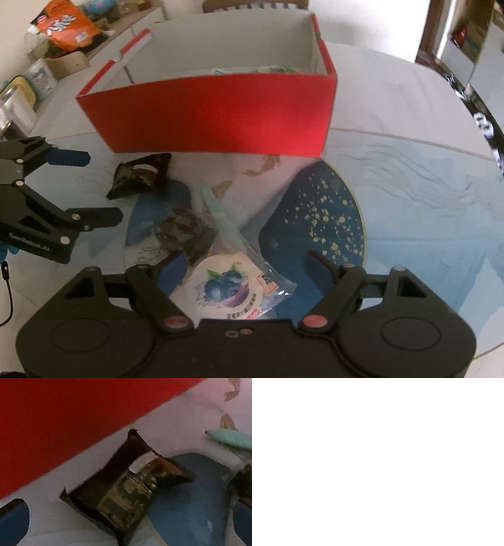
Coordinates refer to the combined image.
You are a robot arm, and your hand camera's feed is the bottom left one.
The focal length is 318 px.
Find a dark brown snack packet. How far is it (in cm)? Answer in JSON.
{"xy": [126, 491], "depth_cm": 18.0}
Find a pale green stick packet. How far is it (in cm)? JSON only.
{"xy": [245, 440], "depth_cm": 22.6}
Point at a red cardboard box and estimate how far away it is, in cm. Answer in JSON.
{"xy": [101, 380], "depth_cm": 18.5}
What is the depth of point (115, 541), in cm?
18.8
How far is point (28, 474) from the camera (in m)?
0.203
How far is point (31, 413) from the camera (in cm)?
16.6
